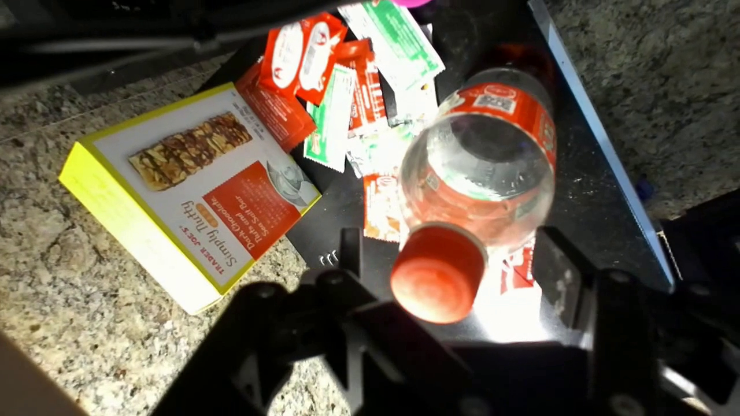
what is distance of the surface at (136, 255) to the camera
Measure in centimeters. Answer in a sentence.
The distance from the camera to the surface at (136, 255) is 30.4 cm.
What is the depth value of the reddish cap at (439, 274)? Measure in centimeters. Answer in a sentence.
The camera is separated from the reddish cap at (439, 274) by 13.4 cm.
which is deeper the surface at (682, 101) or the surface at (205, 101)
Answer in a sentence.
Depth comparison of the surface at (682, 101) and the surface at (205, 101): the farther is the surface at (682, 101).
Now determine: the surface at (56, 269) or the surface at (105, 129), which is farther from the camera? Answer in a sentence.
Between the surface at (56, 269) and the surface at (105, 129), the one lying at greater depth is the surface at (56, 269).
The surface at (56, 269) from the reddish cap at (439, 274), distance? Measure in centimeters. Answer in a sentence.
The surface at (56, 269) and the reddish cap at (439, 274) sit about 37.6 cm from each other.
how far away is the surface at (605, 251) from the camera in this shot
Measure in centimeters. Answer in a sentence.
In camera coordinates, the surface at (605, 251) has a depth of 34.4 cm.
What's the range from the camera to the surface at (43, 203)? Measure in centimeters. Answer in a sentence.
From the lens, the surface at (43, 203) is about 37.5 cm away.
